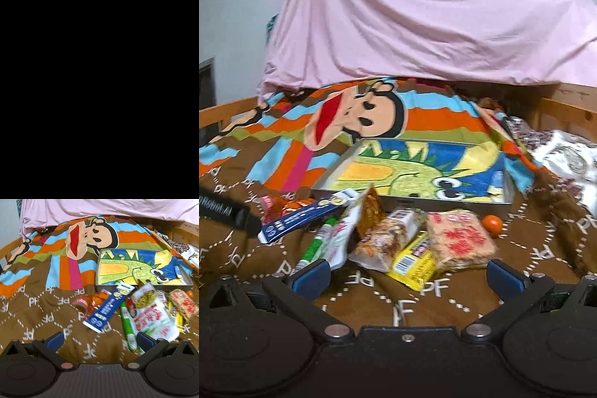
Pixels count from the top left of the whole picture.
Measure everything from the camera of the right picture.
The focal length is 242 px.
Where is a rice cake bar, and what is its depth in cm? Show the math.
Location: (459, 237)
Opposite edges: (429, 242), (487, 233)
Size in the image = √((487 - 429)² + (242 - 233)²) = 59 px
Physical size ≈ 7.6 cm
Distance from the camera = focal length × physical size / size in the image = 242 × 7.6 / 59 = 31.2 cm
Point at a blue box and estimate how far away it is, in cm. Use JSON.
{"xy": [302, 218], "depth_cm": 32.8}
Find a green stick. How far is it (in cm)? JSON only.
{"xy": [315, 243], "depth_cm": 30.9}
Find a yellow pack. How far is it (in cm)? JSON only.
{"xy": [413, 264], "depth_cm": 27.9}
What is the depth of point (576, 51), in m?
0.543
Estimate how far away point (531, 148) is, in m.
0.569
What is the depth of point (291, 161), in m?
0.528
